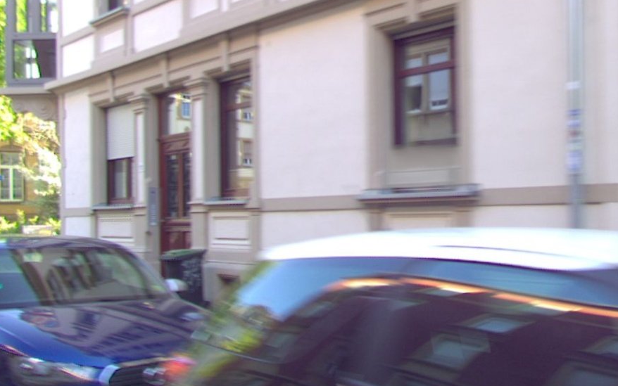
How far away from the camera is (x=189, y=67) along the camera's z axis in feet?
36.4

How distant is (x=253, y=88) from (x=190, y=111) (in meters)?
1.24

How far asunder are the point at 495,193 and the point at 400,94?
194 cm

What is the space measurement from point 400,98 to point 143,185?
18.6 ft

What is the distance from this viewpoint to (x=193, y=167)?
35.9 feet

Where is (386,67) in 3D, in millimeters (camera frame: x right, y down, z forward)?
(894, -1396, 7979)

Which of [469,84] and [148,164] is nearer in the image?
[469,84]

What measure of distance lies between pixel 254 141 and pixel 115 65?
3320mm

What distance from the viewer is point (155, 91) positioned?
11.9 m

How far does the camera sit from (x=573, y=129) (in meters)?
5.80

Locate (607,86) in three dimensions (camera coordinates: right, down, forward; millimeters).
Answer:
(2561, -900, 5743)

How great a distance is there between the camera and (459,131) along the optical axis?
704 centimetres

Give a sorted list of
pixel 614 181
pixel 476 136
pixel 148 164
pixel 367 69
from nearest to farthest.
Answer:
pixel 614 181, pixel 476 136, pixel 367 69, pixel 148 164

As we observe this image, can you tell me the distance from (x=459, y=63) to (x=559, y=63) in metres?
1.19

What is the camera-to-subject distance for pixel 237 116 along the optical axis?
10.6 meters

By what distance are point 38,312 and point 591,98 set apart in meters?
5.37

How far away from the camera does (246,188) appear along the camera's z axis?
414 inches

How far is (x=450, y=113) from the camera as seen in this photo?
8.05 meters

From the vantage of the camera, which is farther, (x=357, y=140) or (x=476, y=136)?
(x=357, y=140)

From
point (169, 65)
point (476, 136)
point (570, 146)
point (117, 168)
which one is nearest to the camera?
point (570, 146)

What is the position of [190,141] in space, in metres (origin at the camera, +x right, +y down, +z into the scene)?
(-2.00, -0.87, 12.75)

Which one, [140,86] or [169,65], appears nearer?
[169,65]

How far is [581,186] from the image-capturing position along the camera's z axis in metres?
5.82
